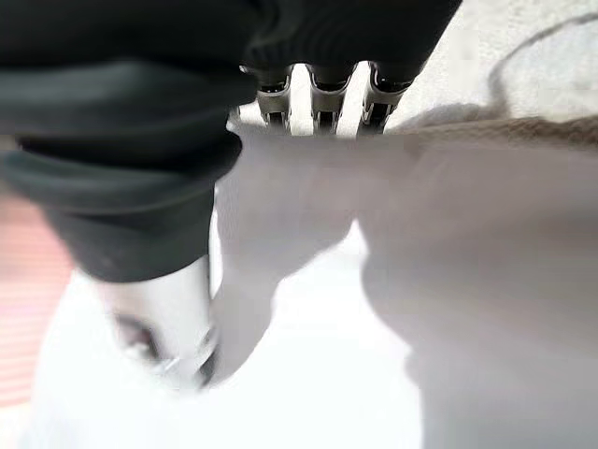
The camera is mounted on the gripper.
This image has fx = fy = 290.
point column 168, row 296/point column 361, row 21 closer to camera: Point column 361, row 21.
point column 390, row 45/point column 234, row 72 closer to camera: Point column 234, row 72.
point column 77, row 190/point column 177, row 224 closer to camera: Point column 77, row 190.
camera range to point column 165, row 208: 3.5 inches.
point column 77, row 190 to point column 390, row 45 dist: 4.2 inches.
point column 168, row 296 to point column 177, row 224 straight line: 1.3 inches.
point column 165, row 208 ↔ point column 234, row 72 distance: 1.6 inches.
